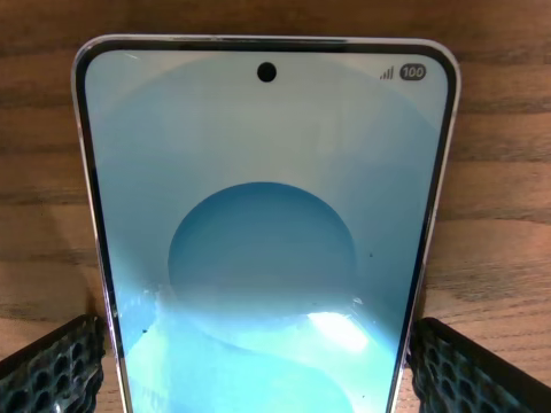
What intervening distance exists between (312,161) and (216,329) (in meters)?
0.04

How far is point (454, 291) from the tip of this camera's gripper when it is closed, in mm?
53

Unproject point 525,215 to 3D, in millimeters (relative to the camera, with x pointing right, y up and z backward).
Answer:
(58, -2, -90)

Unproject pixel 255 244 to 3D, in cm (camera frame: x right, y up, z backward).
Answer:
(-0.4, -0.8, -8.0)

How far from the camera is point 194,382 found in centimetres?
9.1

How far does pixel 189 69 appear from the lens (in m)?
0.07

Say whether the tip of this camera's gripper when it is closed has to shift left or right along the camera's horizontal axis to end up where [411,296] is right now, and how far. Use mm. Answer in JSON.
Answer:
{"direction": "right", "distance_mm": 38}

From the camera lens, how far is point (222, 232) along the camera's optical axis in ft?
0.26

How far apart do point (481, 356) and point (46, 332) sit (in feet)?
0.33

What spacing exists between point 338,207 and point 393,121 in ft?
0.07

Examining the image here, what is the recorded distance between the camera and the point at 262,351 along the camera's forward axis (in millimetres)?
89

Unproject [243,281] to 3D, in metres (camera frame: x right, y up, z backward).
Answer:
(-0.007, -0.017, -0.082)

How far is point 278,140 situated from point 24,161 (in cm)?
5.3

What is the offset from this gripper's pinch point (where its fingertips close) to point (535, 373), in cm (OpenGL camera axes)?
(8.0, -1.3, -1.3)

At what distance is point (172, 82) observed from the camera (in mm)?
67

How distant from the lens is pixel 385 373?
0.10 meters

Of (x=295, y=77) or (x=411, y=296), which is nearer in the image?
(x=295, y=77)

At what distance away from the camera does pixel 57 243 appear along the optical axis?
0.08 metres

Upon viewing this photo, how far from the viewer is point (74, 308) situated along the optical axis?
0.09m

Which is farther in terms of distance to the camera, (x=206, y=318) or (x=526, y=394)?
(x=206, y=318)

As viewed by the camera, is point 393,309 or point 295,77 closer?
point 295,77

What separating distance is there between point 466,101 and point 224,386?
8.5 centimetres

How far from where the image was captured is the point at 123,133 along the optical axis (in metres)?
0.07
